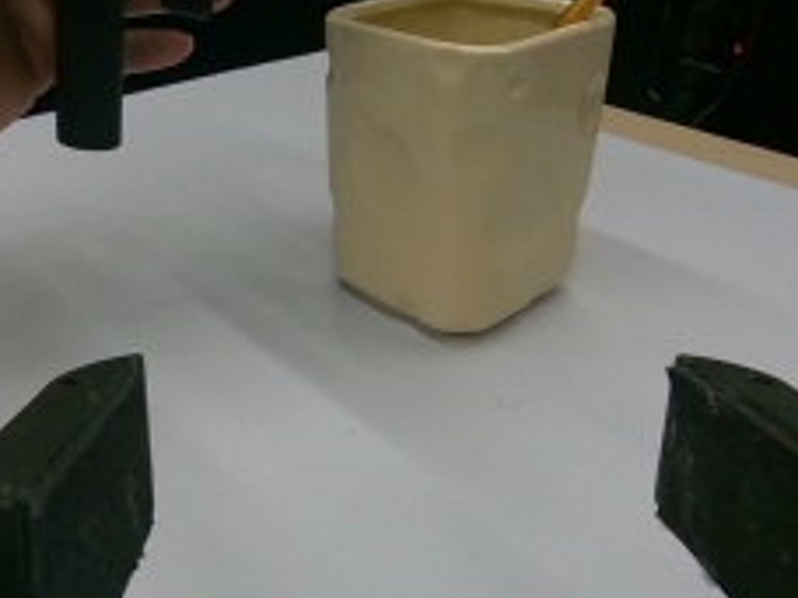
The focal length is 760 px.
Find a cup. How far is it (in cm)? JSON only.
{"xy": [463, 85], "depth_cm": 23.0}
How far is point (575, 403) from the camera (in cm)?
25.8
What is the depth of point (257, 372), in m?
0.278
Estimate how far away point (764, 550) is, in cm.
8.2
